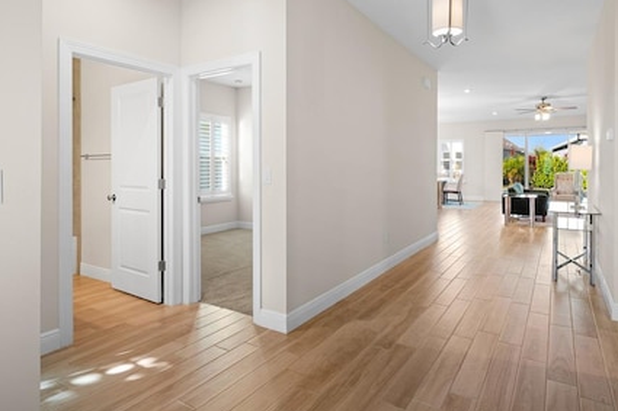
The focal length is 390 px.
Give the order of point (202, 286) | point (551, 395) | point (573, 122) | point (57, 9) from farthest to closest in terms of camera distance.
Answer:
point (573, 122) → point (202, 286) → point (57, 9) → point (551, 395)

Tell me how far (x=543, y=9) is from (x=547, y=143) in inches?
357

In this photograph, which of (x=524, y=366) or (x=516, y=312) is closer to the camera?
(x=524, y=366)

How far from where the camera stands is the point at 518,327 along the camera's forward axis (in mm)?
2984

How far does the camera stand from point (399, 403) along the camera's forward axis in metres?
2.12

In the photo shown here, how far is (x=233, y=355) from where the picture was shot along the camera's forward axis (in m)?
2.67

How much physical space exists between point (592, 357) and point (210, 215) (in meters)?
6.08

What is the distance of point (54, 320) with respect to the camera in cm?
277

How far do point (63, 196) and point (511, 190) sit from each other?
8663mm

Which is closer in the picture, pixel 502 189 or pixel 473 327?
pixel 473 327

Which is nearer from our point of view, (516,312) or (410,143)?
(516,312)

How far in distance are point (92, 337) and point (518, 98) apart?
8.83 m

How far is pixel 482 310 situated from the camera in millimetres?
3347

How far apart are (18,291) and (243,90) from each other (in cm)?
673

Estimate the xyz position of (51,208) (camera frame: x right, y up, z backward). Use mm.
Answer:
(-1722, -3, -2690)

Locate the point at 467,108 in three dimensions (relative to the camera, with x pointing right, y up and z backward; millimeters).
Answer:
(4114, 2544, -9618)

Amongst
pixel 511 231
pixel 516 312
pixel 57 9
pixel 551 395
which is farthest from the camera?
pixel 511 231

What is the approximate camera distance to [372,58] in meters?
4.09

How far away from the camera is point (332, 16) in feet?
10.9

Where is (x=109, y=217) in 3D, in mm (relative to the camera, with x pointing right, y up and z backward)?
(-2070, -97, -4167)

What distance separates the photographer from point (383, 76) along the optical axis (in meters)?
4.33

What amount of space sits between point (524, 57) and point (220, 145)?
5.41 meters

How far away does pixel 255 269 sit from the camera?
3131 millimetres
